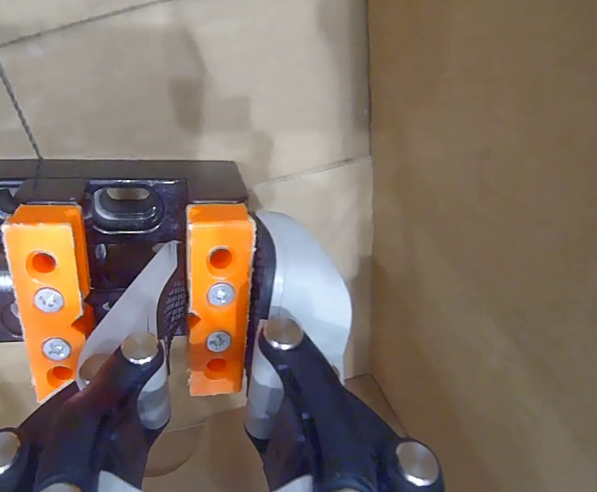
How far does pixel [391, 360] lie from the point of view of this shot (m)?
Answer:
0.191 metres
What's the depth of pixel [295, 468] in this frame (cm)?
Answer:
7.8 centimetres
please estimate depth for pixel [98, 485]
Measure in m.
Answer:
0.061 metres
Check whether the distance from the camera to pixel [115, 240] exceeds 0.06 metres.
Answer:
yes
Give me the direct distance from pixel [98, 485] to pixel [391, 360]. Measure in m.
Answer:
0.149 metres
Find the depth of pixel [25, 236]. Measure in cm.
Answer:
7.9 centimetres
